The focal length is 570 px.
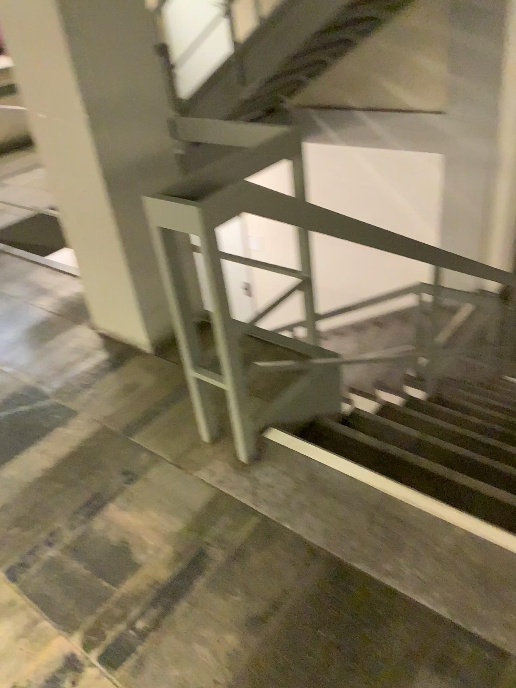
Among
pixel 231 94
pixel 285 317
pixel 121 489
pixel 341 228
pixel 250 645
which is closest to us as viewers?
pixel 250 645

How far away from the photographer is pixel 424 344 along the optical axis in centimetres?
305

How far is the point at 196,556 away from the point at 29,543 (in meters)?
0.53

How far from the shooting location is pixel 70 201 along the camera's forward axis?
7.62ft

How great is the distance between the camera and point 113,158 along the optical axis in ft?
6.95

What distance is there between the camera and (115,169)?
214cm

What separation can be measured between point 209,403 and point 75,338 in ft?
3.12

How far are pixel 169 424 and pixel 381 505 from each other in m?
0.83

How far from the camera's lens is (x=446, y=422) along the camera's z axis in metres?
2.77

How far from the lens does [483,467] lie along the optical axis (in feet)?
7.07

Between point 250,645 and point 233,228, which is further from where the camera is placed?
point 233,228

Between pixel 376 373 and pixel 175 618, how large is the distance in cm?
159

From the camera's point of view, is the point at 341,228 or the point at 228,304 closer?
the point at 341,228

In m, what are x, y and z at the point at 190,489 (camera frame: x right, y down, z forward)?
(-0.21, 0.49, 1.83)

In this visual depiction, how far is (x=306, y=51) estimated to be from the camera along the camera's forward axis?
439 cm

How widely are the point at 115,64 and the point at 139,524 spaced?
1.56 meters

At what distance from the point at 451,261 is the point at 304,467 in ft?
5.41

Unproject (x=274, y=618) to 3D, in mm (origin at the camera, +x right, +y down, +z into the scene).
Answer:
(44, 709, 1438)

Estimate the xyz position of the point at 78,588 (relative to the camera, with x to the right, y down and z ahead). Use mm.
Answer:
(-494, 696, 1578)

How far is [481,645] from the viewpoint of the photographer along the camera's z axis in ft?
4.36

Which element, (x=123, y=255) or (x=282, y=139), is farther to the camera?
(x=123, y=255)

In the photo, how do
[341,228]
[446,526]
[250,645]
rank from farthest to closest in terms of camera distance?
[341,228], [446,526], [250,645]

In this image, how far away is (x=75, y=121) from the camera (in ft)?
6.72
